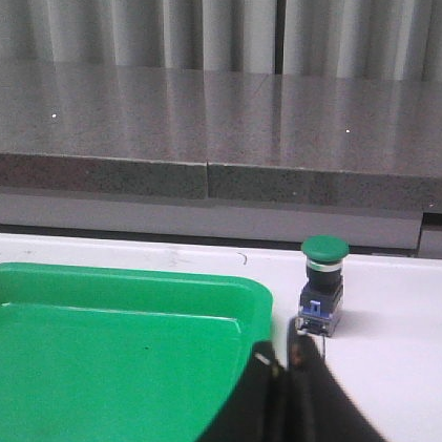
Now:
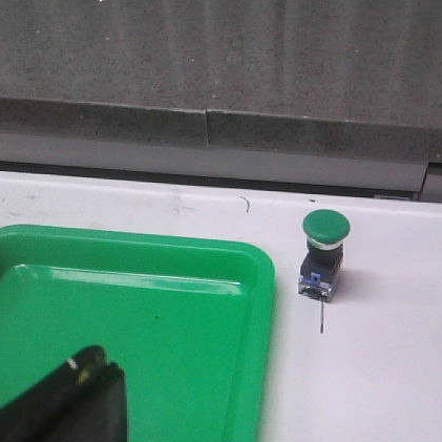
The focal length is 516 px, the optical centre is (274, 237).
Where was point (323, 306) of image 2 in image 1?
[325, 340]
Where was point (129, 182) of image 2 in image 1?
[127, 240]
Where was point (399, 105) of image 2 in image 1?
[390, 162]
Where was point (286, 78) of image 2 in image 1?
[282, 145]
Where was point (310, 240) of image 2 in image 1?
[309, 264]
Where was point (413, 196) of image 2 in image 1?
[410, 254]
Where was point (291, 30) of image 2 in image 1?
[287, 118]
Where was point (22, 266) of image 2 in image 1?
[10, 304]
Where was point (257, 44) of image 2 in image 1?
[256, 125]
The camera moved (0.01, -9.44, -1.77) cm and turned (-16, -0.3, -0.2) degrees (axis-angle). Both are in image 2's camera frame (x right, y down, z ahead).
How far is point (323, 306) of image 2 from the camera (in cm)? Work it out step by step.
Same point in image 1: (325, 340)
Lens distortion: small
Without the rotation = (325, 340) rotated by (16, 0.3, 0.2) degrees = (327, 195)
Shift in y = 195 − 306 = -111 px
Pixels from centre = 195 − 237 = -42 px
Depth = (focal length × move down − pixels from centre × move ahead) ÷ shift = (516 × (-9.44) − (-42) × (-1.77)) ÷ (-111) = (-4871.04 − 74.34) ÷ (-111) = -4945.38 ÷ (-111) = 44.6 cm
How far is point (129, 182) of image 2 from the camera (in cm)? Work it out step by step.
Same point in image 1: (127, 240)
Lens distortion: small
Without the rotation = (127, 240) rotated by (16, 0.3, 0.2) degrees = (125, 92)
Shift in y = 92 − 182 = -90 px
Pixels from centre = 92 − 237 = -145 px
Depth = (focal length × move down − pixels from centre × move ahead) ÷ shift = (516 × (-9.44) − (-145) × (-1.77)) ÷ (-90) = (-4871.04 − 256.65) ÷ (-90) = -5127.69 ÷ (-90) = 57.0 cm
